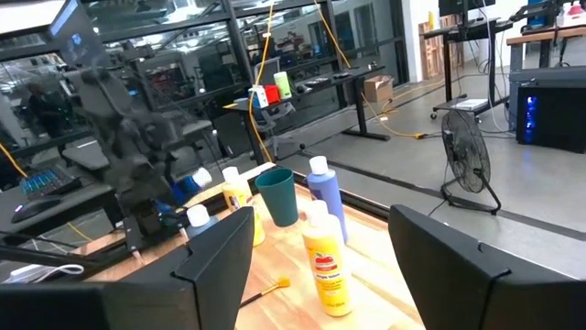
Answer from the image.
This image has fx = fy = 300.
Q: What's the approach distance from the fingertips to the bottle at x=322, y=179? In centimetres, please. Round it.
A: 36 cm or so.
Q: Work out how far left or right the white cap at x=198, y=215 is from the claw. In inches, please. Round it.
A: For the white cap at x=198, y=215: 6 in to the left.
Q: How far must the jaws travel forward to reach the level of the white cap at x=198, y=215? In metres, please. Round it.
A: It's 0.28 m.
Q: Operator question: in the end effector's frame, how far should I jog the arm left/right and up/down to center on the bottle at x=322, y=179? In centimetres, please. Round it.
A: The sideways and vertical offset from the gripper's axis to the bottle at x=322, y=179 is 3 cm to the right and 14 cm down.
